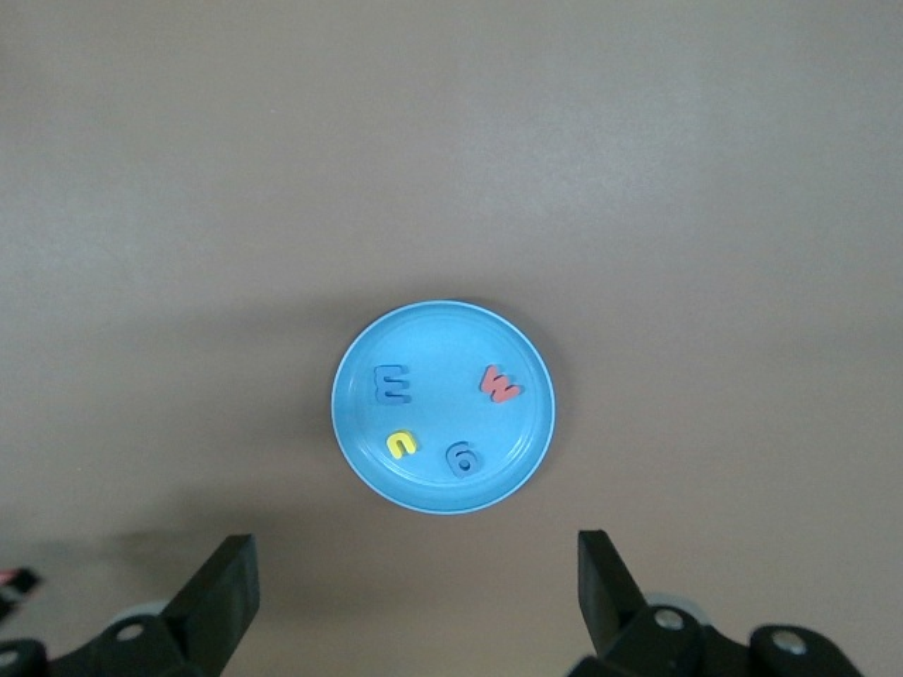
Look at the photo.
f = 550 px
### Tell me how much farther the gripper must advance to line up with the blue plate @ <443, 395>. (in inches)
13.2 inches.

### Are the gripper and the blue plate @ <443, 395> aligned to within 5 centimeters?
Yes.

